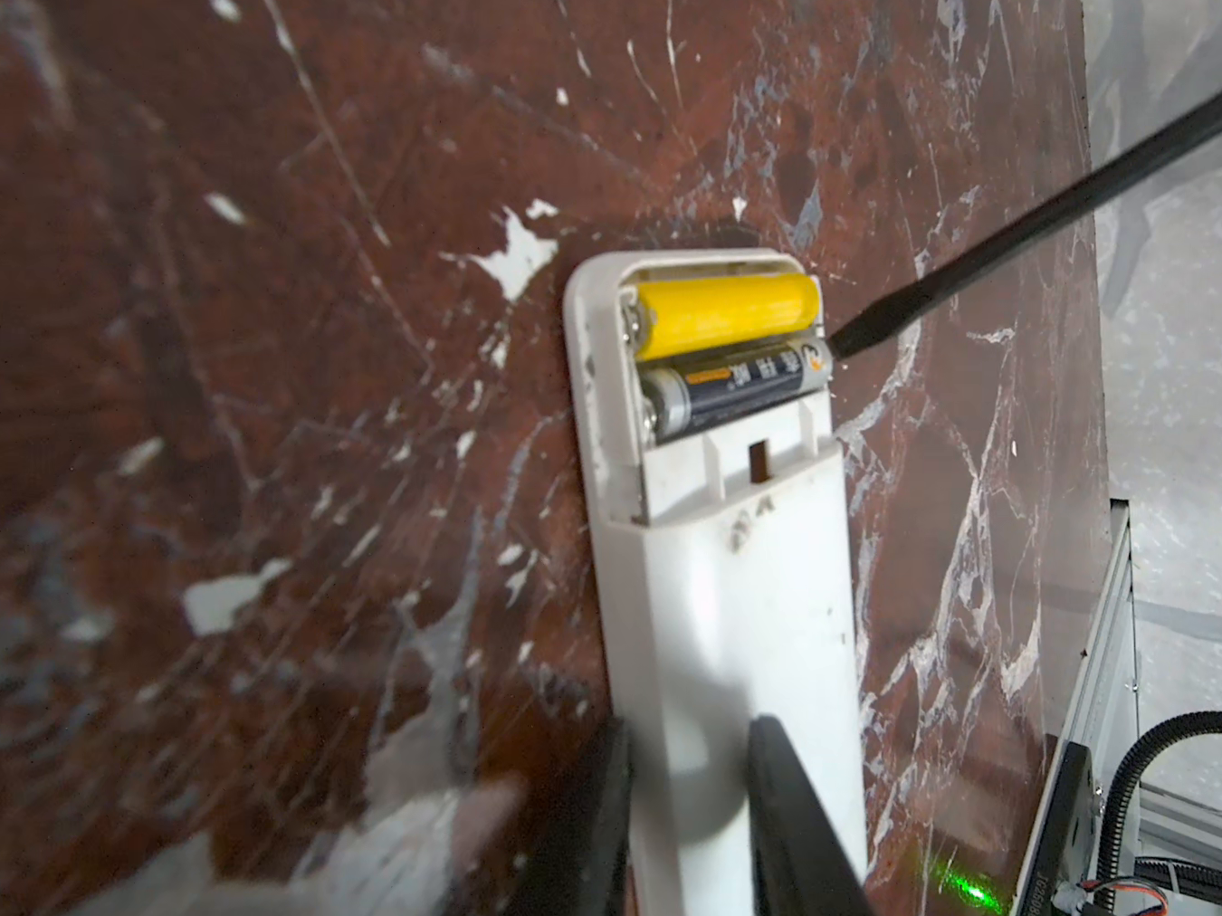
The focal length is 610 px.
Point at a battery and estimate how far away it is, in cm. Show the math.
Position in the image: (707, 387)
Edges: (726, 348), (745, 413)
Apparent size = √((745 − 726)² + (413 − 348)²) = 68 px
Physical size ≈ 1.0 cm
Distance = focal length × physical size / apparent size = 610 × 1.0 / 68 = 9.0 cm
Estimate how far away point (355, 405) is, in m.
0.070
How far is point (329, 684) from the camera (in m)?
0.068
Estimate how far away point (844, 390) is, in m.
0.152
